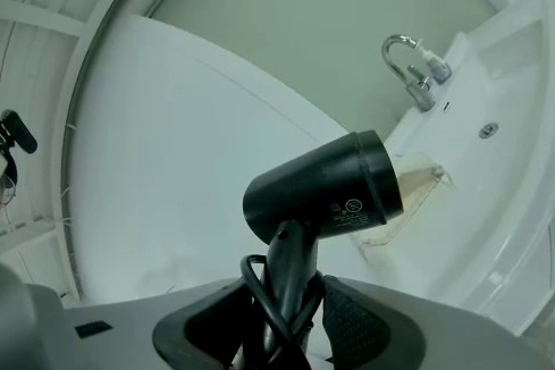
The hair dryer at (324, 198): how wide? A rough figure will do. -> ~6 cm
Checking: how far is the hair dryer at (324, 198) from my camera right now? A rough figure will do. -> ~11 cm
